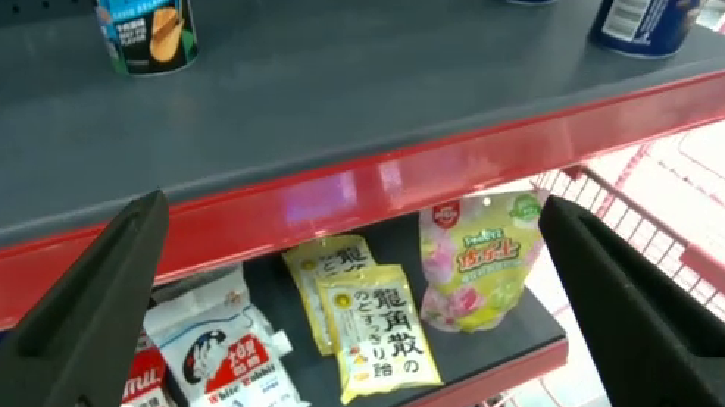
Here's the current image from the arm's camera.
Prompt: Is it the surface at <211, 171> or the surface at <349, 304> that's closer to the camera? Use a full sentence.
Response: Of the surface at <211, 171> and the surface at <349, 304>, the shallower in depth is the surface at <211, 171>.

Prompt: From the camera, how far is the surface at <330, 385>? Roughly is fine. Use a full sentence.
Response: Measured from the camera, the surface at <330, 385> is 60 centimeters away.

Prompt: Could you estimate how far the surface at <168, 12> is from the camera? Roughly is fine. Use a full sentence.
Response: In camera coordinates, the surface at <168, 12> has a depth of 33 centimeters.

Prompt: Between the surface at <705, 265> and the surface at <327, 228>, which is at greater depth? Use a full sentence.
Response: When the surface at <705, 265> and the surface at <327, 228> are compared by camera distance, the farther is the surface at <705, 265>.

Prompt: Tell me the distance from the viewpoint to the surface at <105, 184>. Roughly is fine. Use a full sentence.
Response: Measured from the camera, the surface at <105, 184> is 26 centimeters away.

